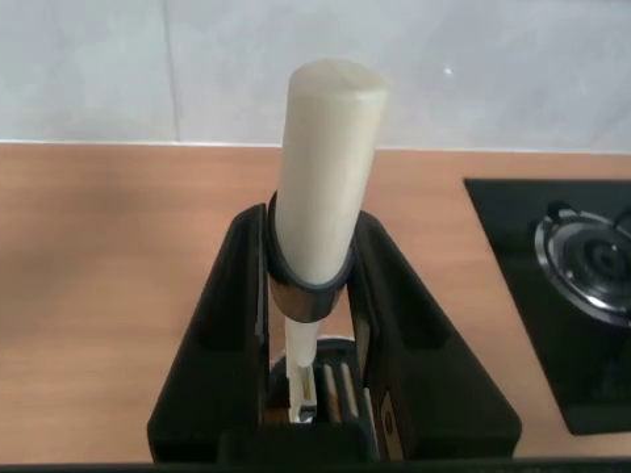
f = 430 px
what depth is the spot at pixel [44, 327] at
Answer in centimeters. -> ~50.7 centimeters
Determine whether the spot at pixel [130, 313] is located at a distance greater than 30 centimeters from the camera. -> Yes
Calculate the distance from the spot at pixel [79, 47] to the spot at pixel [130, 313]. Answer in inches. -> ~15.4 inches
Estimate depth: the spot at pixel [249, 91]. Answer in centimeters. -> ~70.3 centimeters
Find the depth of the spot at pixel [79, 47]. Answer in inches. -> ~23.2 inches
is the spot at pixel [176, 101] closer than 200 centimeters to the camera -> Yes
